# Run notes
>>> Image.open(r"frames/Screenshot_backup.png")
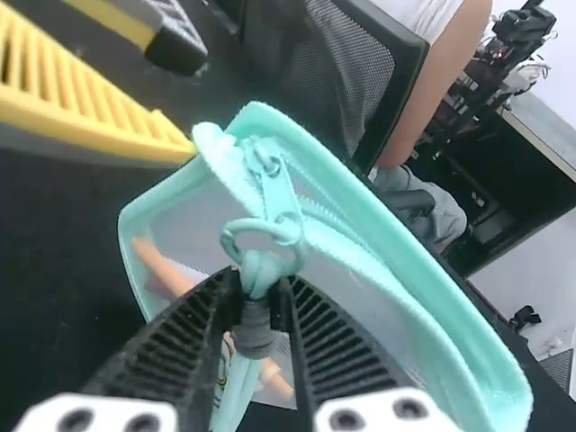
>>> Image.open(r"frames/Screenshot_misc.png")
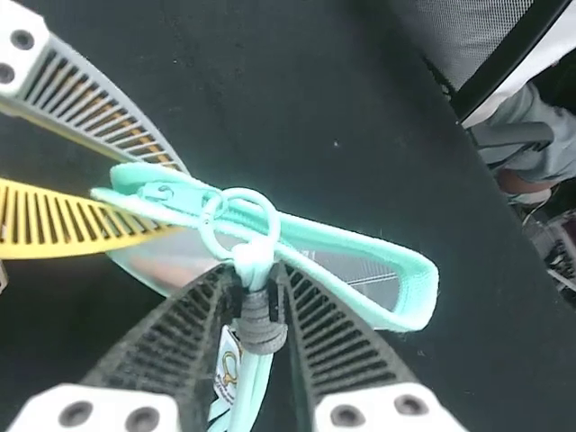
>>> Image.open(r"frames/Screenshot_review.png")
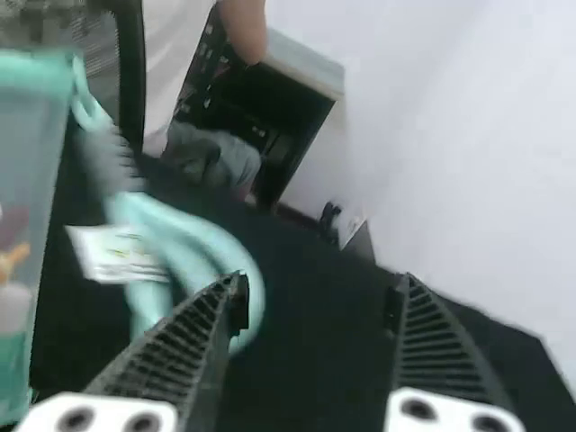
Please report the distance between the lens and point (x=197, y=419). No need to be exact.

80 mm

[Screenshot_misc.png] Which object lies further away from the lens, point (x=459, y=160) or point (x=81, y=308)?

Point (x=459, y=160)

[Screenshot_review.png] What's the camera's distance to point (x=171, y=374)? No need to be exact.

83 mm

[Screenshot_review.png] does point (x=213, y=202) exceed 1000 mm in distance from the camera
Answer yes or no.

No

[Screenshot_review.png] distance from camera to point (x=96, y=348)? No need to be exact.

282 mm

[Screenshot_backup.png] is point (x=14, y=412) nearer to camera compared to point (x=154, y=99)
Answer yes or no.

Yes

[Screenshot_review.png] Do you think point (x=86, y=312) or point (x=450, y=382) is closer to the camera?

Point (x=450, y=382)

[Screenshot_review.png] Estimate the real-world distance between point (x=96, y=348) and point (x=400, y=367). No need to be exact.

258 mm

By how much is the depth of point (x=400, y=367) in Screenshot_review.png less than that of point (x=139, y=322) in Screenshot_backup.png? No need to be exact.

173 mm

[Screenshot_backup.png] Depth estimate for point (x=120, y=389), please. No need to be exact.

79 mm

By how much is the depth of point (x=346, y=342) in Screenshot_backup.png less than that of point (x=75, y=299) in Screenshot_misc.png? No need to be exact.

194 mm

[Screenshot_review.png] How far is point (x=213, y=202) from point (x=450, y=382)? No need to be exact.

395 mm

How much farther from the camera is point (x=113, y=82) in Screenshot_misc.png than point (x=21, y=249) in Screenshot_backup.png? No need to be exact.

95 mm

